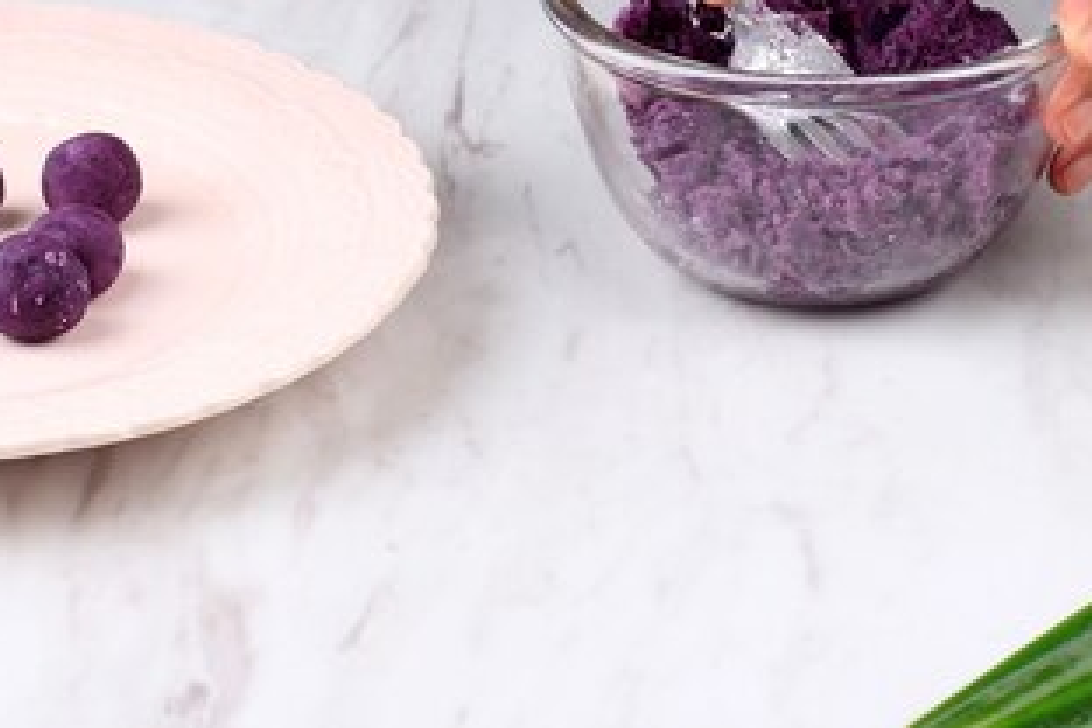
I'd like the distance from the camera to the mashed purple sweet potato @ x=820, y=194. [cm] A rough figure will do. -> ~116cm
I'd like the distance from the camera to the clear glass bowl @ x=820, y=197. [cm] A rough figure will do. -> ~116cm
